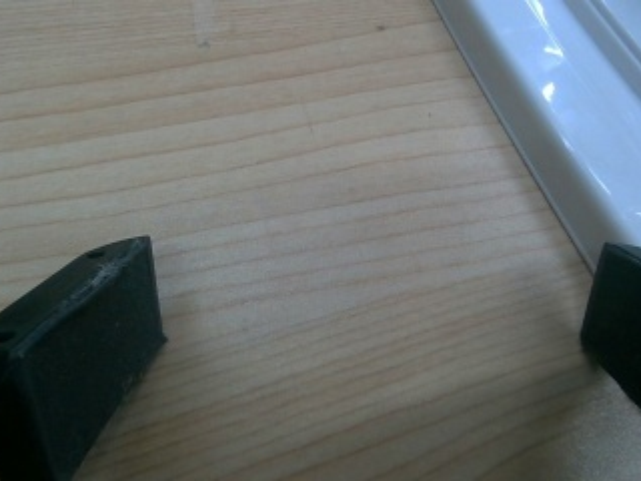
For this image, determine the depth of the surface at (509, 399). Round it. 4 inches
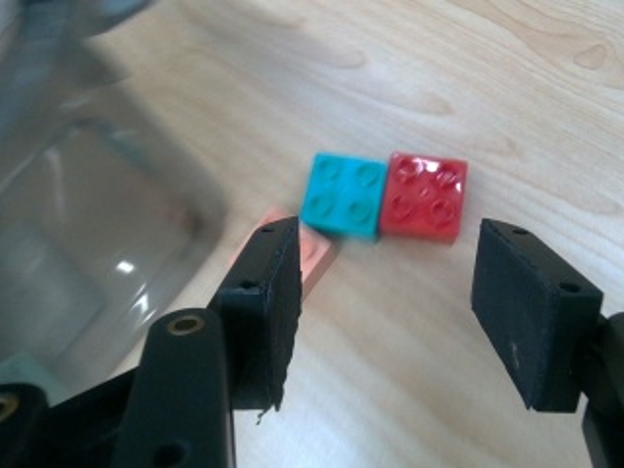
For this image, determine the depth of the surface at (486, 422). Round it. 6 inches
